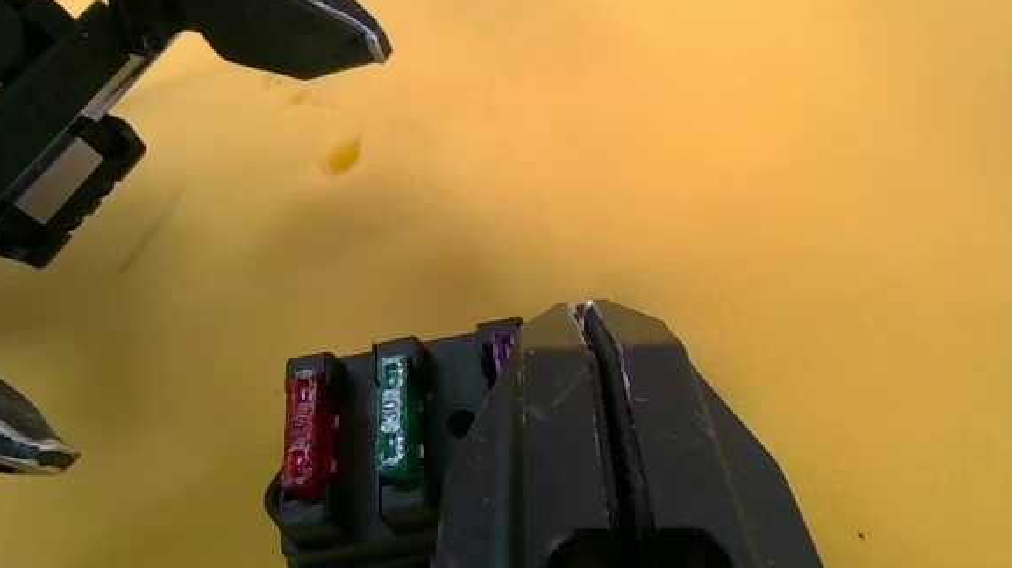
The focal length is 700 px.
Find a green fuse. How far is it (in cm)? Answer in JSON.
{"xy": [400, 405], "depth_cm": 12.4}
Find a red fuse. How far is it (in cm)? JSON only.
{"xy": [309, 414], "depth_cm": 12.4}
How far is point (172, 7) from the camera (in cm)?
14.9
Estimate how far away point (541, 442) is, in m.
0.065
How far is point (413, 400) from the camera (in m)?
0.125
